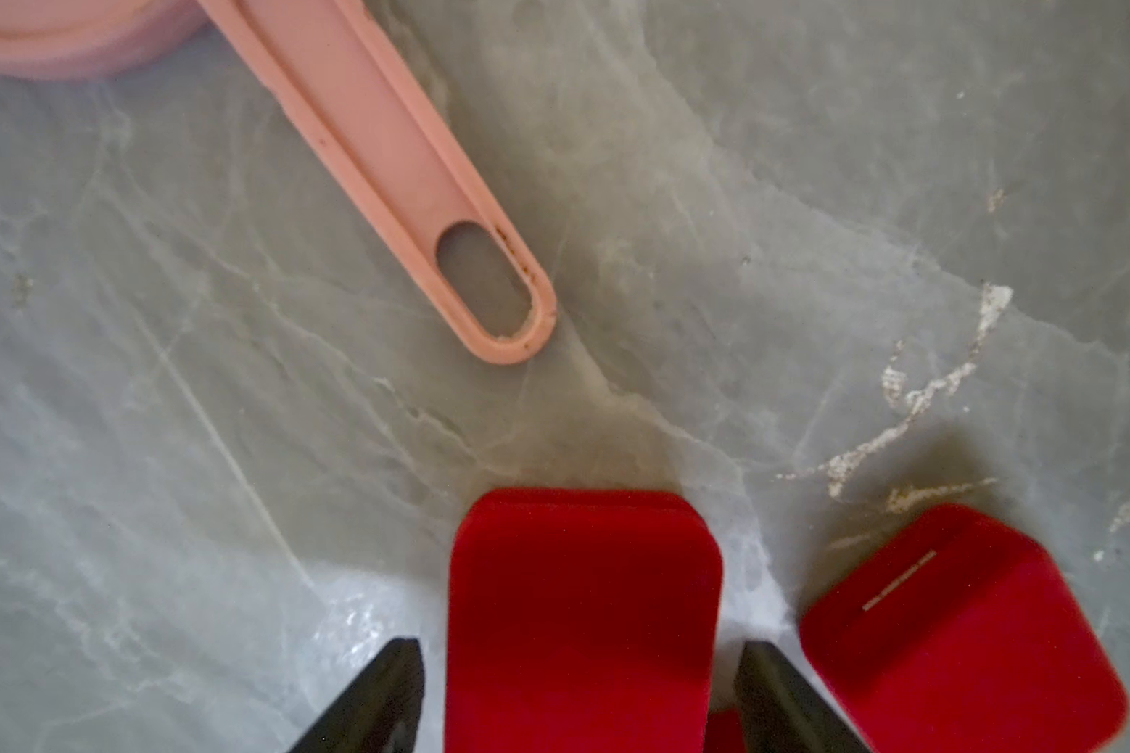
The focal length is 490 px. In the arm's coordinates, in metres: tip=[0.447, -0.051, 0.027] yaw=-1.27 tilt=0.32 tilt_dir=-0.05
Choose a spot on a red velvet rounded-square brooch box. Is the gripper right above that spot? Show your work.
Red velvet rounded-square brooch box: pixel (952, 646)
Spot straight below the gripper: (572, 668)
Offset right in the picture ≈ 0.082 m
Offset up in the picture ≈ -0.002 m
Picture right, in the arm's axes = (cos(yaw), sin(yaw)) = (cos(-1.27), sin(-1.27)) = (0.296, -0.955)
Picture up, in the arm's axes = (-sin(yaw), cos(yaw)) = (0.955, 0.296)
Move = offset right * picture right + offset up * picture up = 0.082 * (0.296, -0.955) + (-0.002) * (0.955, 0.296) = (0.022, -0.079) m
New position = tip + move = (0.447, -0.051) + (0.022, -0.079) = (0.469, -0.130) m
Length of the move = sqrt(0.022^2 + (-0.079)^2) = 0.082 m
Lined up (within 0.02 m)? 0.082 >= 0.02, so no
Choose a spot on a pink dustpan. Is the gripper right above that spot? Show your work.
Pink dustpan: pixel (24, 23)
Spot straight below the gripper: (572, 668)
Offset right in the picture ≈ -0.092 m
Offset up in the picture ≈ 0.110 m
Picture right, in the arm's axes = (cos(yaw), sin(yaw)) = (cos(-1.27), sin(-1.27)) = (0.296, -0.955)
Picture up, in the arm's axes = (-sin(yaw), cos(yaw)) = (0.955, 0.296)
Move = offset right * picture right + offset up * picture up = -0.092 * (0.296, -0.955) + 0.110 * (0.955, 0.296) = (0.078, 0.120) m
New position = tip + move = (0.447, -0.051) + (0.078, 0.120) = (0.525, 0.069) m
Length of the move = sqrt(0.078^2 + 0.120^2) = 0.143 m
Lined up (within 0.02 m)? 0.143 >= 0.02, so no
